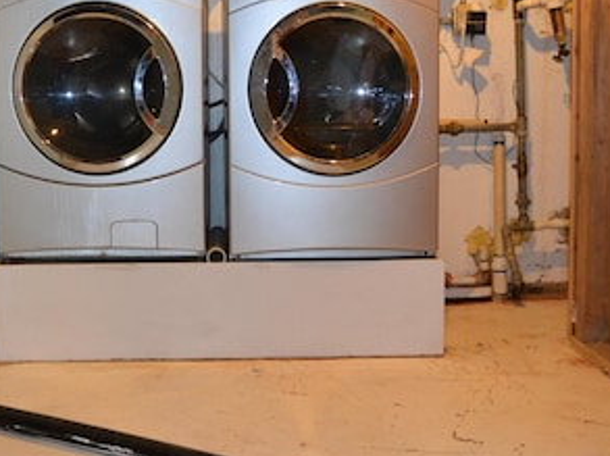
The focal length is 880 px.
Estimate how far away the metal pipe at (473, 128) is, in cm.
329.9
